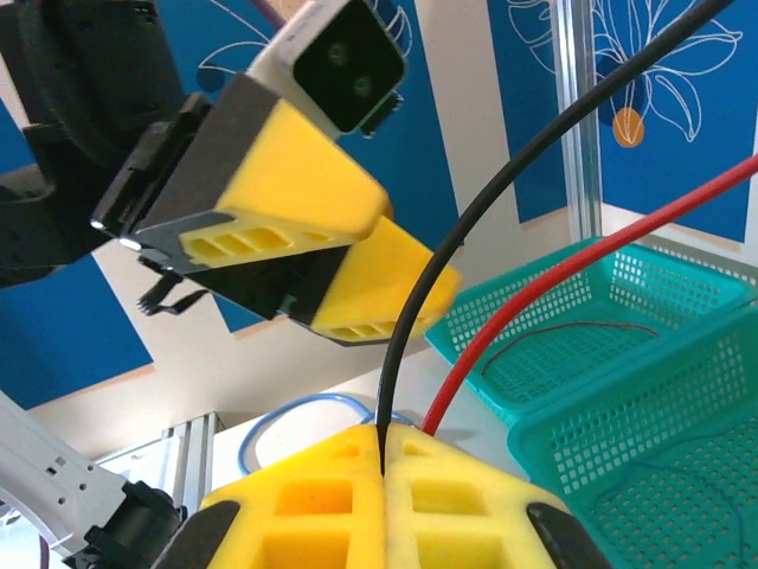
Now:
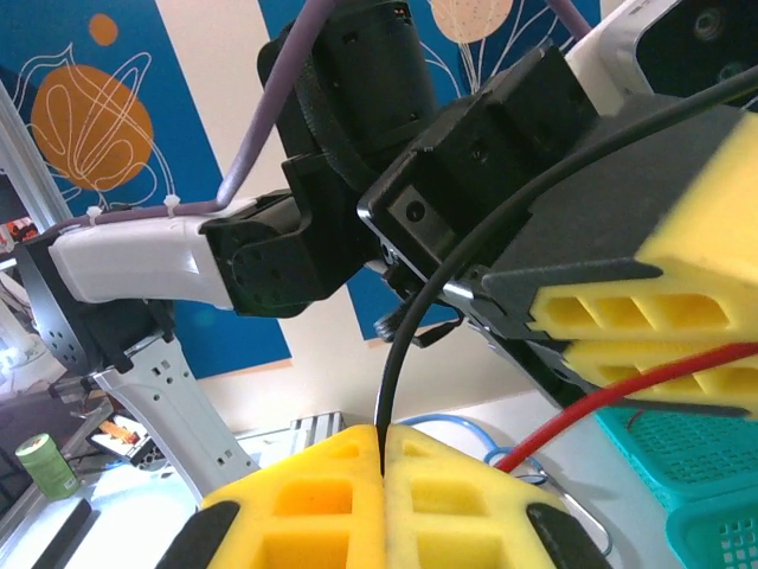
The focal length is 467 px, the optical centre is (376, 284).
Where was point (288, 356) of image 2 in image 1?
[149, 361]
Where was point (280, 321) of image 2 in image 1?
[135, 326]
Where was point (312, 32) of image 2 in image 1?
moved
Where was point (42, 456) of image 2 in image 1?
out of view
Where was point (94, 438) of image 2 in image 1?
out of view
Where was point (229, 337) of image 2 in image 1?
[76, 350]
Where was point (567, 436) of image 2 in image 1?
[433, 391]
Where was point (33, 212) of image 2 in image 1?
out of view
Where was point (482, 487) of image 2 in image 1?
on the gripper
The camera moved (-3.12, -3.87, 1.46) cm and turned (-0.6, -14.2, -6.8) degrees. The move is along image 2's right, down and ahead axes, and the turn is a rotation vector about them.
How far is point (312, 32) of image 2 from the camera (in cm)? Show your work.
In image 1: it moved, so can't triangulate
Estimated depth ≈ 17.1 cm
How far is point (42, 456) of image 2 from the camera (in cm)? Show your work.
In image 1: out of view, so can't triangulate
Estimated depth ≈ 73.9 cm
